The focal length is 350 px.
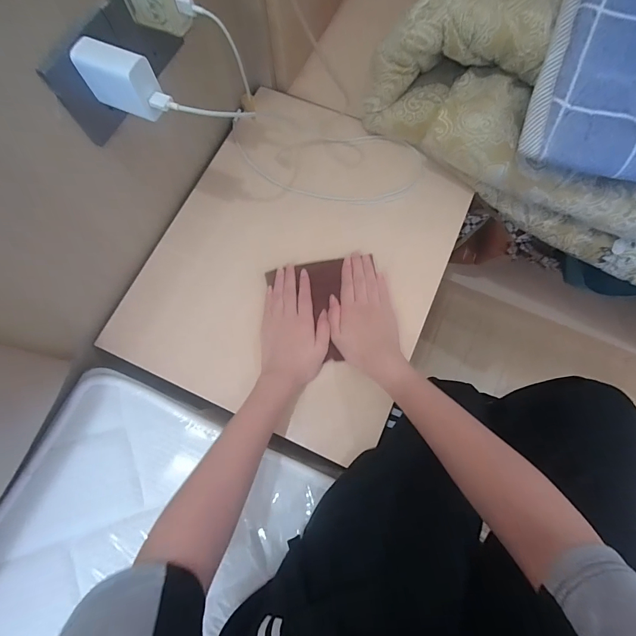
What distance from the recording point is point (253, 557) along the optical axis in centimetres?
41.0

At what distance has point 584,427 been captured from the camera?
1.361 feet

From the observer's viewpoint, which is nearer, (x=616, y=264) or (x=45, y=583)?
(x=45, y=583)

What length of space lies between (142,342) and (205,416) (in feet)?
0.434

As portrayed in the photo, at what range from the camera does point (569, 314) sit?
96.6cm

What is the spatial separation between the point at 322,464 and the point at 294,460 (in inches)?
1.40

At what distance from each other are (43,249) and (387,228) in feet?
1.480

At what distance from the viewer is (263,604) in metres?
0.366

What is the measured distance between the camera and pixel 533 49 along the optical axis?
1.338 ft

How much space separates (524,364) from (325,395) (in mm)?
787

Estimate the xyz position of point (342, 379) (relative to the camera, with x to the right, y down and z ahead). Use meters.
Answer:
(0.032, 0.080, 0.460)

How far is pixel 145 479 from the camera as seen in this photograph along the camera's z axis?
424mm

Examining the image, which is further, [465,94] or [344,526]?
[465,94]

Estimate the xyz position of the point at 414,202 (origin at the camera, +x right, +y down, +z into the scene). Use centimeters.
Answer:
(15.2, -18.1, 55.7)

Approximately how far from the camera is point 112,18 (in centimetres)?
33.7

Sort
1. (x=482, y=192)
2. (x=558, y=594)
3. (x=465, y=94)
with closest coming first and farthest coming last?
(x=558, y=594) < (x=465, y=94) < (x=482, y=192)

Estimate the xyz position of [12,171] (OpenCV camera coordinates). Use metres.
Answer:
(-0.272, -0.130, 0.316)

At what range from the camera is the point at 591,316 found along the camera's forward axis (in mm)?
951

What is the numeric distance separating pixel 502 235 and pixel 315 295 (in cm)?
47.3

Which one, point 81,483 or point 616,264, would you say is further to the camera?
point 616,264

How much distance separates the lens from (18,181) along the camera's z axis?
0.322 m

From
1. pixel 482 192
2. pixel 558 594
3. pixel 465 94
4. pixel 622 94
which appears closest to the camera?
pixel 558 594

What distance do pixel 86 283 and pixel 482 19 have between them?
55.5cm
